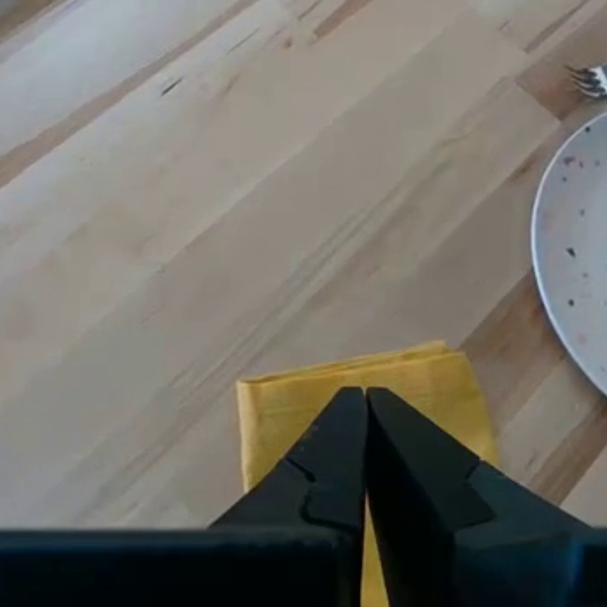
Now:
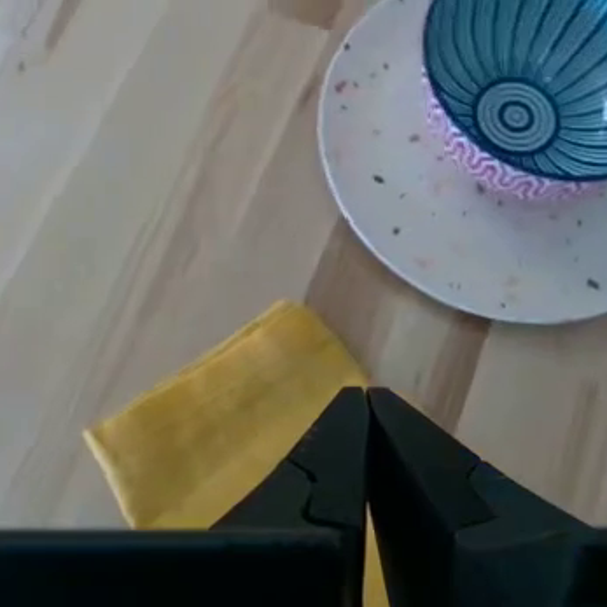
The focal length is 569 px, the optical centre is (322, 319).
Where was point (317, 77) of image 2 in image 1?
[537, 156]
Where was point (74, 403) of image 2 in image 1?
[230, 352]
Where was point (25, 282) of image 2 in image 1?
[226, 229]
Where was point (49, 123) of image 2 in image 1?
[296, 101]
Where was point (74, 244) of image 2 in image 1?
[280, 214]
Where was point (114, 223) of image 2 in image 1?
[320, 210]
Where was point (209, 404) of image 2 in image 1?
hidden
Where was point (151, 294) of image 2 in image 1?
[330, 286]
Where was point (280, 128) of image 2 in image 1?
[490, 189]
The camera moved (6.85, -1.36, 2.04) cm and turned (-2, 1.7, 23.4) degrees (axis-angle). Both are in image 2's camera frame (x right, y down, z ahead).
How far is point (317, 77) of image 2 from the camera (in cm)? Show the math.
Match in image 1: (537, 156)
Lens distortion: small
Corrected for the turn = (537, 156) rotated by (2, -1.7, -23.4) degrees = (435, 67)
Parallax in x = 435 - 317 = 118 px
Pixels from centre = 435 - 322 = 113 px
Depth = (focal length · move right - pixels from centre · move ahead) / parallax = (569 · 6.85 - 113 · 2.04) / 118 = (3897.65 - 230.52) / 118 = 3667.13 / 118 = 31.1 cm
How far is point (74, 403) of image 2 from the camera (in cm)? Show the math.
Match in image 1: (230, 352)
Lens distortion: small
Corrected for the turn = (230, 352) rotated by (2, -1.7, -23.4) degrees = (230, 370)
Parallax in x = 230 - 74 = 156 px
Pixels from centre = 230 - 322 = -92 px
Depth = (focal length · move right - pixels from centre · move ahead) / parallax = (569 · 6.85 - (-92) · 2.04) / 156 = (3897.65 - (-187.68)) / 156 = 4085.33 / 156 = 26.2 cm
